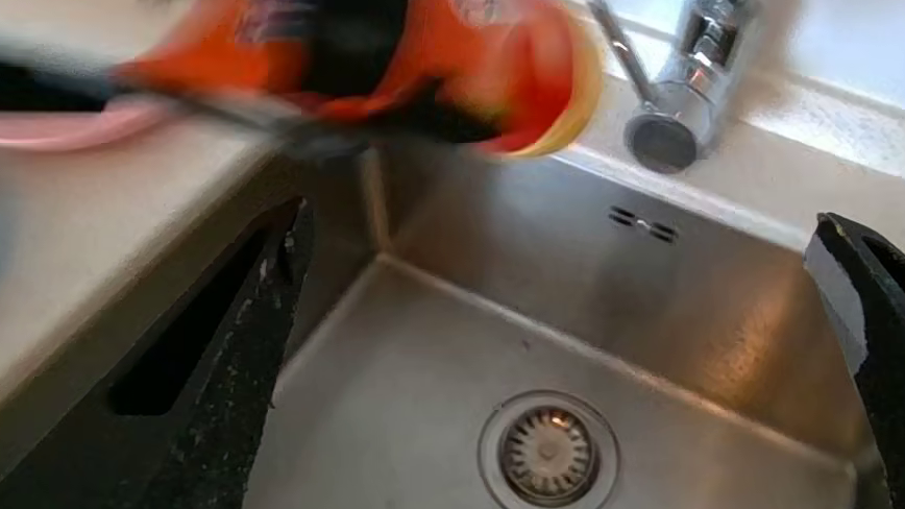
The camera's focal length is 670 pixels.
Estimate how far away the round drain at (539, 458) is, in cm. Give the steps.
Real size ≈ 11.8 cm
Opposite edges: (479, 458), (617, 458)
Size in the image = 617 - 479 = 138 px
Distance from the camera = focal length × real size / size in the image = 670 × 11.8 / 138 = 57.3 cm
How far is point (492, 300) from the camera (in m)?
0.652
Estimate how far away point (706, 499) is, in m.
0.555
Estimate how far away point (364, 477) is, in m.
0.548
